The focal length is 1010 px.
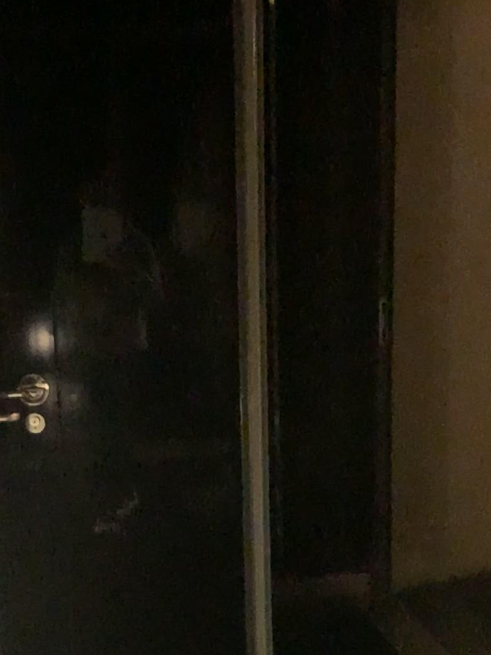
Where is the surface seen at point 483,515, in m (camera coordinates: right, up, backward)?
(0.58, -0.46, -2.50)

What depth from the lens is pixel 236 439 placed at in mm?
2311

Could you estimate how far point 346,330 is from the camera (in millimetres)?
2444

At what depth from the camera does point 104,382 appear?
245cm

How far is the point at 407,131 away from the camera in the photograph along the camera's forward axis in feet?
7.87

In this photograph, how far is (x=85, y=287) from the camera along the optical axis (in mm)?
2400

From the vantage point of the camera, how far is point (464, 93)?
7.76 ft

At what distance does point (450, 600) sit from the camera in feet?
8.35

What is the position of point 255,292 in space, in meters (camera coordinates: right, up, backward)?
(0.02, 0.08, -2.27)

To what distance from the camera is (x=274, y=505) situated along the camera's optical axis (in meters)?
2.47

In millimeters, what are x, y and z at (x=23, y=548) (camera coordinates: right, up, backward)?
(-560, -558, -2493)

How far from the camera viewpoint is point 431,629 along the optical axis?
256cm
